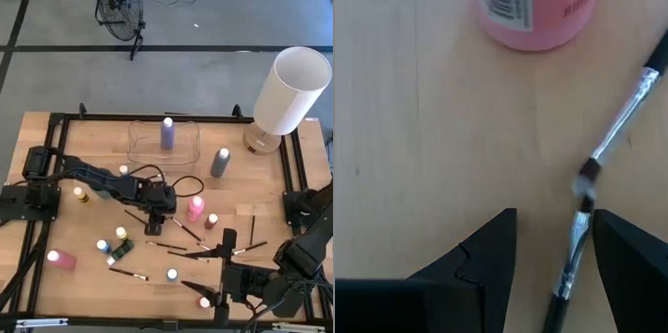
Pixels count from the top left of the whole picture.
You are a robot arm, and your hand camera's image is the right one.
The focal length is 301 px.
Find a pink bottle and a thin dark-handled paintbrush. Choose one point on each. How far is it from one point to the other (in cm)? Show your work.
Pink bottle: at (533, 21), depth ≈ 9.6 cm
Thin dark-handled paintbrush: at (572, 254), depth ≈ 10.8 cm
Offset in the image plane ≈ 8.0 cm
Depth offset = 10.8 − 9.6 = 1.2 cm
Total distance = √(offset in the image plane² + depth offset²) = √(8.0² + 1.2²) = 8.1 cm
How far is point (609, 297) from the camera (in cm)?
9.0
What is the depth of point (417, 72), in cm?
11.9
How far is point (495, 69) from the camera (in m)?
0.118
